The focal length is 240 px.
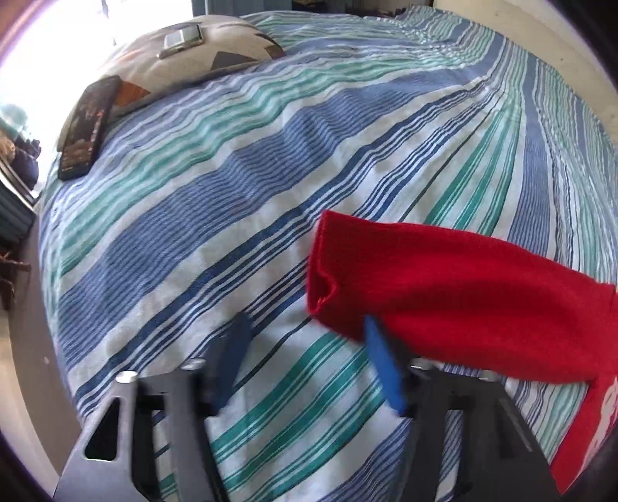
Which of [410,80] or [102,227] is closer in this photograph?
[102,227]

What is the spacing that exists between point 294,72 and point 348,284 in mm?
257

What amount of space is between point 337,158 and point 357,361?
0.134 meters

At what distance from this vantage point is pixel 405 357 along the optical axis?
0.246 feet

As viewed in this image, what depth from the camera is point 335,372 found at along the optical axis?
102 millimetres

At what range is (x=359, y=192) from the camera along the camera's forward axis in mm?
148

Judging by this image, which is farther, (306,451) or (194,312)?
(194,312)

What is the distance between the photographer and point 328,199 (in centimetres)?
14.6

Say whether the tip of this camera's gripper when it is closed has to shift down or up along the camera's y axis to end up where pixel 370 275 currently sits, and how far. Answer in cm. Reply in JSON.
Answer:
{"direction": "up", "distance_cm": 2.5}

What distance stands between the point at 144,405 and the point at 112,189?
177 millimetres

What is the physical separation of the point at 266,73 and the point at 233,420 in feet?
1.054

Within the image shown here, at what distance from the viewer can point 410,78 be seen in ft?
0.803

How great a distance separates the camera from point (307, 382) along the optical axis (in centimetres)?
10.0

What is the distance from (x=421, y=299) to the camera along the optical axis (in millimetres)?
104

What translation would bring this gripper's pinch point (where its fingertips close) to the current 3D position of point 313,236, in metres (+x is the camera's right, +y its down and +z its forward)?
(0.006, -0.046, 0.003)

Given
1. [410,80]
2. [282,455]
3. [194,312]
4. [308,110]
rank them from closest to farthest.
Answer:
[282,455] < [194,312] < [308,110] < [410,80]

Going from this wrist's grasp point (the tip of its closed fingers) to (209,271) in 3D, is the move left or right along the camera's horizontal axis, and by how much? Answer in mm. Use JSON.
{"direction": "left", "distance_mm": 51}

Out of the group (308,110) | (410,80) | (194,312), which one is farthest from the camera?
(410,80)

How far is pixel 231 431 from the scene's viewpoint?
0.088 metres

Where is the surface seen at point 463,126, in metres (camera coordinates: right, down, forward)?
(0.179, -0.144, 0.195)

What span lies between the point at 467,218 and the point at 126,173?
26.9 cm

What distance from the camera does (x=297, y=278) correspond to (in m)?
0.124

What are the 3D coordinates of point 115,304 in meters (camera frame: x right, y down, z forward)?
(-0.114, 0.030, 0.110)

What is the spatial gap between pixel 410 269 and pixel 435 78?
1.200 ft

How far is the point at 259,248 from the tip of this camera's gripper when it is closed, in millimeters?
46

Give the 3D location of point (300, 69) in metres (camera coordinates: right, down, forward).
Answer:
(-0.004, -0.226, 0.227)

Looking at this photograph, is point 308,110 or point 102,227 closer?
point 102,227
